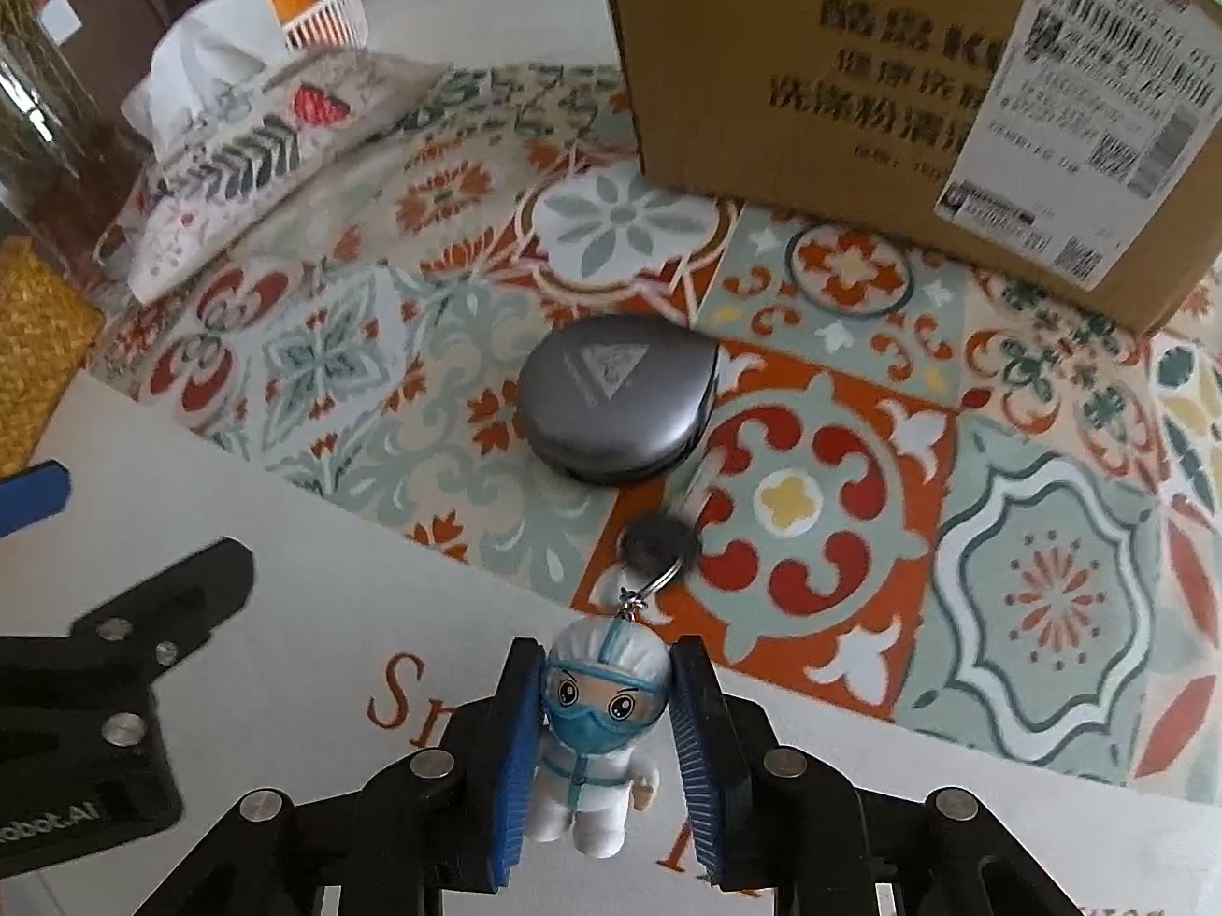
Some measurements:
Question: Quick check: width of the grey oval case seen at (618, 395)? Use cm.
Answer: 5.5 centimeters.

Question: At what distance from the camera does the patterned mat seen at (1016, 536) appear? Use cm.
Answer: 14.4 centimeters.

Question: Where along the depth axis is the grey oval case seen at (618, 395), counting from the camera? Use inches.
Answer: 5.9 inches.

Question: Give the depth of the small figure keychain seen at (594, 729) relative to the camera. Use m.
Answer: 0.098 meters.

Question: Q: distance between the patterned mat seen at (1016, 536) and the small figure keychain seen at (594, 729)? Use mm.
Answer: 140 millimeters.

